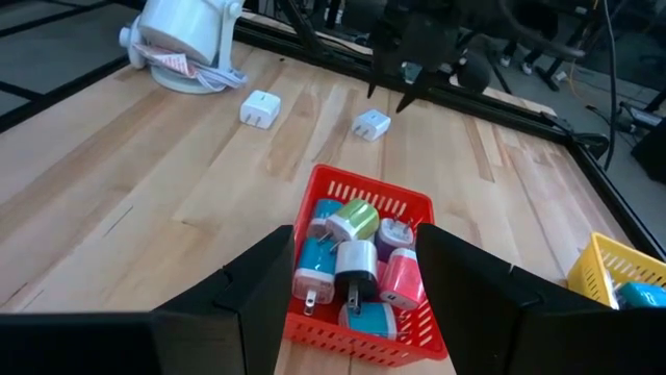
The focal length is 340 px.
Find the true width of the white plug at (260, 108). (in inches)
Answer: 1.7 in
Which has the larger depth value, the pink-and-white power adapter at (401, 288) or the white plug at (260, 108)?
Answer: the white plug
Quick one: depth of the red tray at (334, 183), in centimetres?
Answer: 31.5 cm
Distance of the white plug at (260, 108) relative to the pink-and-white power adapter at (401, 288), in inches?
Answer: 11.1 in
